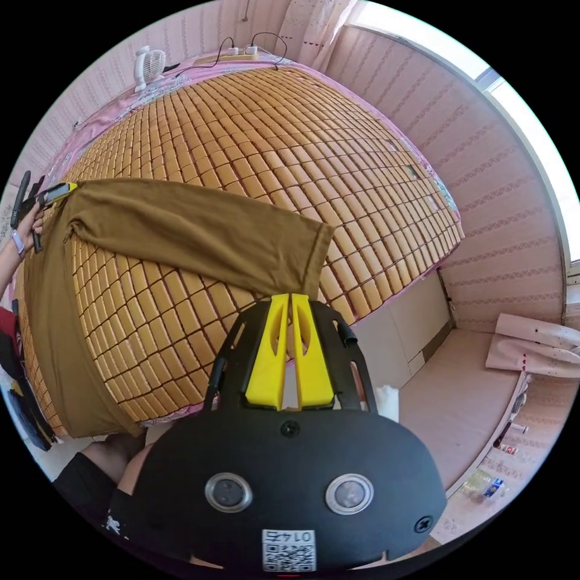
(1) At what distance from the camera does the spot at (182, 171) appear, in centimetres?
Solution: 19.3
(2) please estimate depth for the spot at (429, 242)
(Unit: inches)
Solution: 9.4
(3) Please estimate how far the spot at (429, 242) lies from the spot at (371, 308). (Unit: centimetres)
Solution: 18.6
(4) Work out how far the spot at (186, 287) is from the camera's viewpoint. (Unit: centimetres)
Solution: 18.6
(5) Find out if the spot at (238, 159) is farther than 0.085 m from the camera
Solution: yes
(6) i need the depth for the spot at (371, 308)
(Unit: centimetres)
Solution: 21.4
